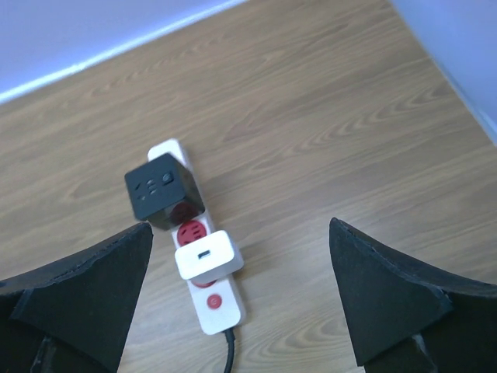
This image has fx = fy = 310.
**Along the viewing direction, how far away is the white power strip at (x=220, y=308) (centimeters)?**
Around 32.8 centimeters.

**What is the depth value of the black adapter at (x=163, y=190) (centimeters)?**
Around 31.3 centimeters.

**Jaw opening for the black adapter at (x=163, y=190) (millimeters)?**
Around 69 millimeters.

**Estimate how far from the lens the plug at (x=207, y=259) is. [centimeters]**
Around 28.6 centimeters.

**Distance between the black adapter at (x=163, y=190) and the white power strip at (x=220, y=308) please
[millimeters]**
Around 139 millimeters.

